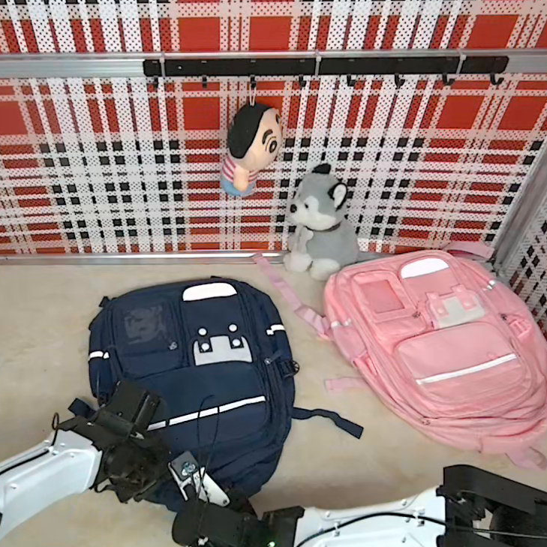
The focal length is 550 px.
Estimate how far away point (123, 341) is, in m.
1.036
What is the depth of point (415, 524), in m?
0.489
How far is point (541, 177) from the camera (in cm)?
108.5
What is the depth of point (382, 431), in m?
0.961
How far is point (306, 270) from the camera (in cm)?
119.7
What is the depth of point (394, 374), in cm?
98.5
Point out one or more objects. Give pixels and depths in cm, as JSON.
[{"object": "grey white husky plush", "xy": [322, 237], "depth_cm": 112.8}, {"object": "cartoon boy doll", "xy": [254, 130], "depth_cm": 91.8}]
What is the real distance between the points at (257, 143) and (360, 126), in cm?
25.0
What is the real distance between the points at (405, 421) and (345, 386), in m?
0.122
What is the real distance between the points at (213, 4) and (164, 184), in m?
0.380
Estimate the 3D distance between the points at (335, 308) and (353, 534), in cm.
59.4
